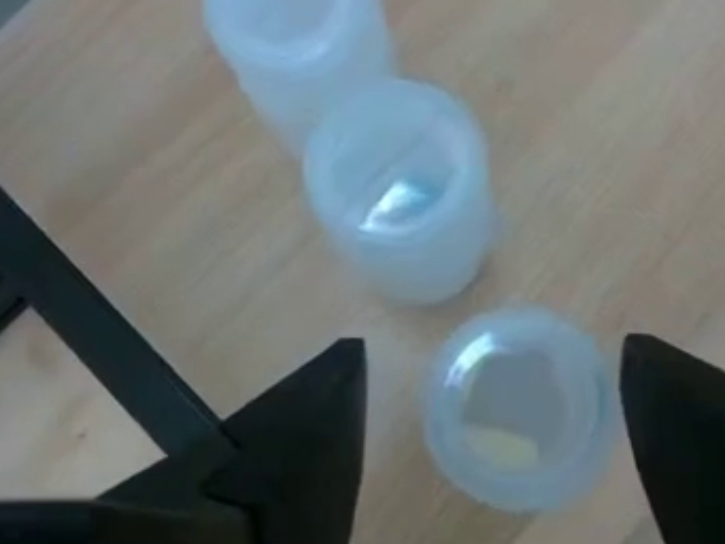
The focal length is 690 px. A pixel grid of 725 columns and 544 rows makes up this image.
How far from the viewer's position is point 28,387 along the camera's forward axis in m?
0.339

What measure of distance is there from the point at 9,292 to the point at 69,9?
178mm

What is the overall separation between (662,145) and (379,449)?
0.337ft

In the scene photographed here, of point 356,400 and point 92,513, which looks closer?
point 92,513

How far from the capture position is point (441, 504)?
16.0 cm

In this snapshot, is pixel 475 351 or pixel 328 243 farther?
pixel 328 243

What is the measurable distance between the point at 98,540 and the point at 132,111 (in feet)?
0.555

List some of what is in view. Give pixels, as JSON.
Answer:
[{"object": "clear-white bottle", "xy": [517, 402]}]

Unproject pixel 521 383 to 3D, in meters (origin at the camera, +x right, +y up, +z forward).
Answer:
(0.026, -0.018, 0.111)

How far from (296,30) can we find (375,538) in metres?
0.112

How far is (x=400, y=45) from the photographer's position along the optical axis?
18.2 cm

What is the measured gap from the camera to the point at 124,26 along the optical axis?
195 mm

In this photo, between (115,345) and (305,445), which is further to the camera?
(115,345)

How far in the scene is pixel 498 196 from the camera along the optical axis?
171mm

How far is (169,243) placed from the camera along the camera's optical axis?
0.597 ft

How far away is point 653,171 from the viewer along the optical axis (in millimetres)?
166

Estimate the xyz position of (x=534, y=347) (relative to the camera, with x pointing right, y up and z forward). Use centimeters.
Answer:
(2.8, -1.2, 11.1)

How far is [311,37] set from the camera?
0.124 m
